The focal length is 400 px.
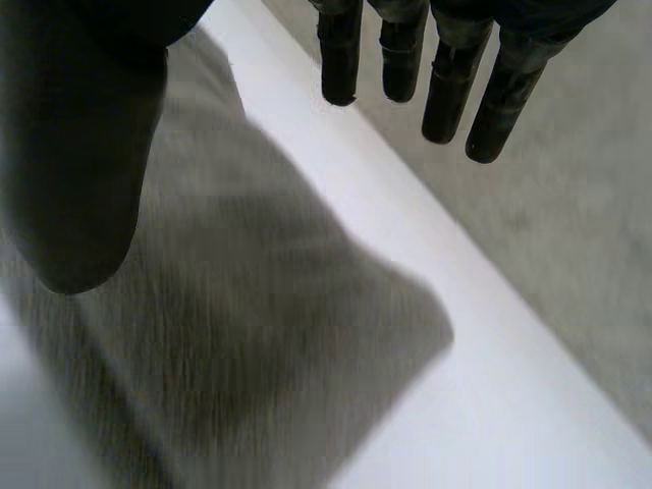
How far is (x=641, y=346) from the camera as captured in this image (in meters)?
0.526

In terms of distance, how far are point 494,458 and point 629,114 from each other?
452 millimetres

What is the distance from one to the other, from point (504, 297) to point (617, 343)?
0.513ft

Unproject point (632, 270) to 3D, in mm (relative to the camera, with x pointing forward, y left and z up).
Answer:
(522, -407, -39)

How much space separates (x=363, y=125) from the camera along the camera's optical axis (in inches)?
25.39

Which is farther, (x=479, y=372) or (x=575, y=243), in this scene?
(x=575, y=243)

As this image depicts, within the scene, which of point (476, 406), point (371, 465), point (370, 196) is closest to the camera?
point (371, 465)

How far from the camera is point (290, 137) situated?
503mm

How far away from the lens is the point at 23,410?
0.708ft

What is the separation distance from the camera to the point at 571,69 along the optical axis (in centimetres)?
53.5

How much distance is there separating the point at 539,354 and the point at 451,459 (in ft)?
0.829

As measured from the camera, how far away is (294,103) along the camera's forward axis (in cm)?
55.3

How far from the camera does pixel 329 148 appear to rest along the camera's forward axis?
543 millimetres

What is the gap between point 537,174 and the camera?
57.0 centimetres

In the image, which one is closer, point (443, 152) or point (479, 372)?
point (479, 372)

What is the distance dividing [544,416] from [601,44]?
0.472 m

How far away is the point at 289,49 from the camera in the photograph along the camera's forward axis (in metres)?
0.672

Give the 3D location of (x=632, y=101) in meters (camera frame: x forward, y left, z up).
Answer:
(0.504, -0.392, 0.177)

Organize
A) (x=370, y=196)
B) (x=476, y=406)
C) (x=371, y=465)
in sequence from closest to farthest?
(x=371, y=465) → (x=476, y=406) → (x=370, y=196)

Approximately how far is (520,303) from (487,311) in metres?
0.097

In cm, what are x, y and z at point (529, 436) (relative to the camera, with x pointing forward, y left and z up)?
(42.2, -22.0, -20.8)

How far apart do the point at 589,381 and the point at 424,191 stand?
35.7cm

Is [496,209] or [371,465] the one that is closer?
[371,465]
